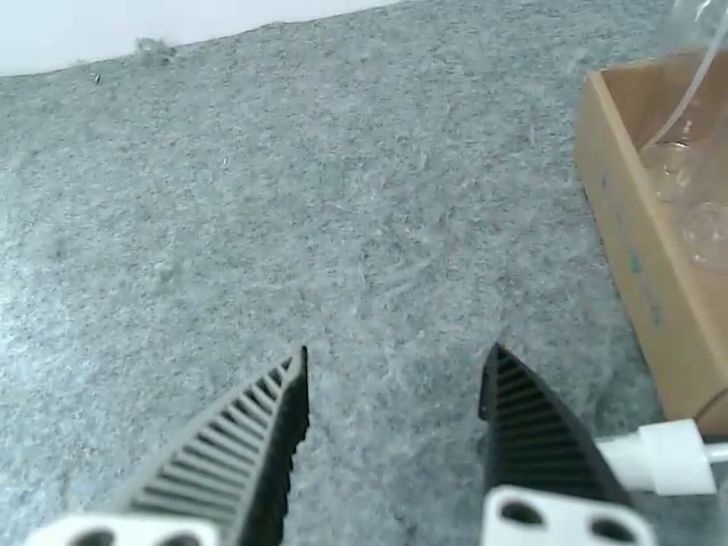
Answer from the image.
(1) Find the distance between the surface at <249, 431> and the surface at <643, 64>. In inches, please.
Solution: 10.4 in
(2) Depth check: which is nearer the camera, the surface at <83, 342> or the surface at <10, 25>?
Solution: the surface at <83, 342>
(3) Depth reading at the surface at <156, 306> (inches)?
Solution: 11.4 in
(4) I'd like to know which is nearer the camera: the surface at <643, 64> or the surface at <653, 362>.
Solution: the surface at <653, 362>
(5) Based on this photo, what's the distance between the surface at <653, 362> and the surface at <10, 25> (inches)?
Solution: 23.0 in
